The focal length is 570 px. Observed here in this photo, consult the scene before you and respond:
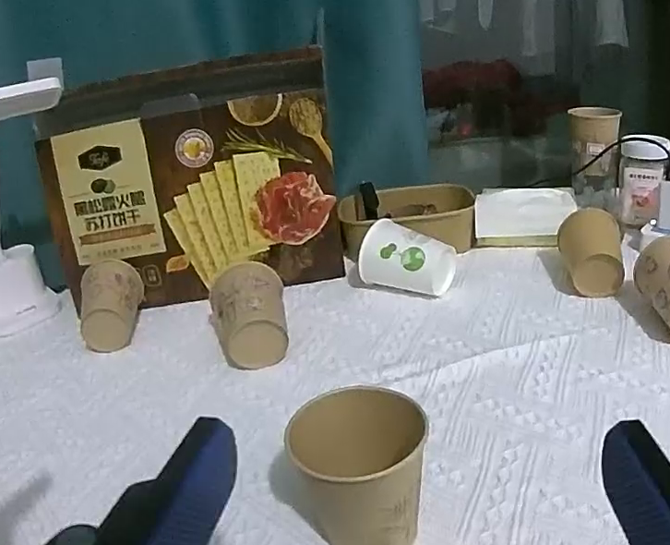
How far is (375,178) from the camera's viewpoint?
31.42 inches

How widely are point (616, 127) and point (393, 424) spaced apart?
1.998ft

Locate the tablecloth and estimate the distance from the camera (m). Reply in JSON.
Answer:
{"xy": [499, 392], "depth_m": 0.453}

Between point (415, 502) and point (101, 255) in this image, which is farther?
point (101, 255)

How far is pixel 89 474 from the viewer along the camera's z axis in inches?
16.70

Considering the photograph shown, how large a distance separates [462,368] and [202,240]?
1.125 feet

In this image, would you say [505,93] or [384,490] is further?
[505,93]

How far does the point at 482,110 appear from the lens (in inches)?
41.78

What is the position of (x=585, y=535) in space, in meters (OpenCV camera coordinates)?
(0.150, 0.164, 0.298)

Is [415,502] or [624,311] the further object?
[624,311]

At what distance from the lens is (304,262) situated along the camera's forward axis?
699 millimetres

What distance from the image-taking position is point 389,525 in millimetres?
296

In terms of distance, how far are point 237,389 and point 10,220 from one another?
49.9 centimetres

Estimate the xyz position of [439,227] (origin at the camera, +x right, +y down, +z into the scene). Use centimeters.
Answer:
(13.0, -5.6, 69.7)

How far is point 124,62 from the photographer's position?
2.266 feet

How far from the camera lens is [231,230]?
662 millimetres

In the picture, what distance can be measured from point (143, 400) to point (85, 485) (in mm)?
114

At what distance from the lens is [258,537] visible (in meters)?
0.358
